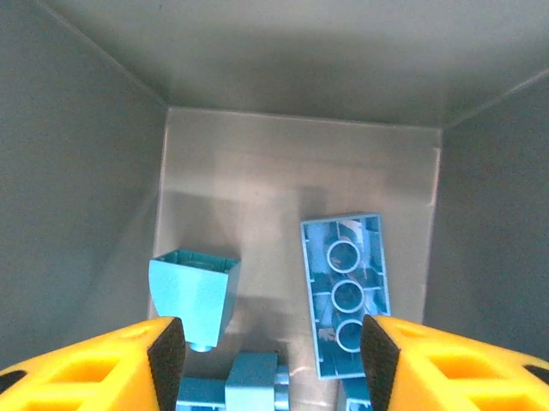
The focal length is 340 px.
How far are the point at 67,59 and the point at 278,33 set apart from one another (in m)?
0.055

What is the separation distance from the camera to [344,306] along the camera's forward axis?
5.33 inches

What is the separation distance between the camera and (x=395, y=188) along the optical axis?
0.501 ft

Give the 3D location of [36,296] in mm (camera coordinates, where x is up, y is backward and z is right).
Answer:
(-23, -85, -60)

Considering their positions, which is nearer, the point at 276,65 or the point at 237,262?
the point at 276,65

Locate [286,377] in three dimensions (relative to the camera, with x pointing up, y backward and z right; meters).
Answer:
(-0.071, -0.139, 0.007)

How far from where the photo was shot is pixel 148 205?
0.146m

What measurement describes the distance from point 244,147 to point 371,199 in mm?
63

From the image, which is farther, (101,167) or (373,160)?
(373,160)

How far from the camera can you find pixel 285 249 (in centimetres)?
15.7

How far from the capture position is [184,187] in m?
0.159

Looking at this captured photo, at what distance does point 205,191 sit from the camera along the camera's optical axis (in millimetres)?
158

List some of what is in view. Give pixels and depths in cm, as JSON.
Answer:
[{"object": "light blue sloped brick", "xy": [193, 295], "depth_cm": 12.9}, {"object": "upturned light blue brick", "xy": [345, 292], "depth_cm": 14.0}]

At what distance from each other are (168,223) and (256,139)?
0.187 ft

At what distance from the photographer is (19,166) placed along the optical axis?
3.00 inches

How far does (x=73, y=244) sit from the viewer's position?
0.097m

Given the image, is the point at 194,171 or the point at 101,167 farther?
the point at 194,171

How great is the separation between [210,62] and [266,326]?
0.116 meters
